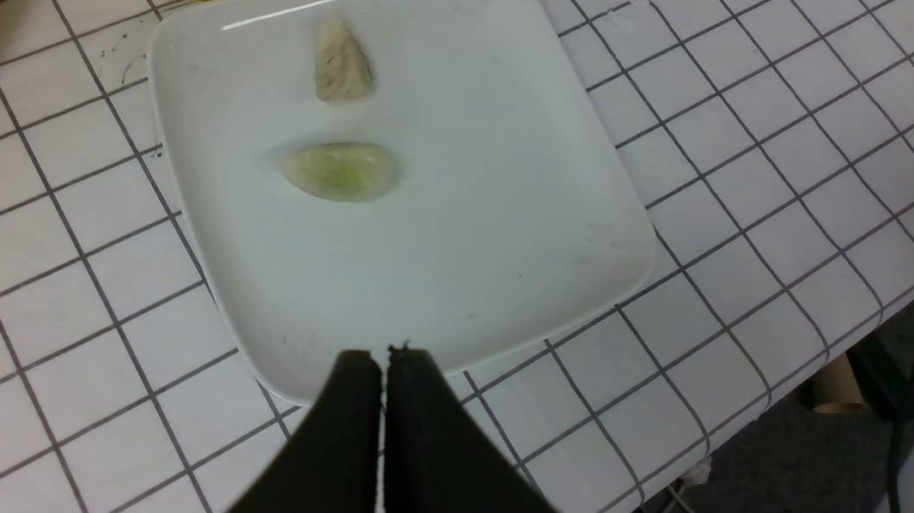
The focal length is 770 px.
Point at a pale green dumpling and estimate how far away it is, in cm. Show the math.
Pixel: (341, 172)
Endpoints: (283, 172), (393, 172)
Size in pixels = 393 - 283 = 110 px
Physical size ~ 5.9 cm
Distance from the camera = focal length * physical size / size in pixels = 770 * 5.9 / 110 = 41.3 cm
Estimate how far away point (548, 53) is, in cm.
45.7
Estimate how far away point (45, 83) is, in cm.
42.0
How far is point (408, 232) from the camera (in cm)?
41.4
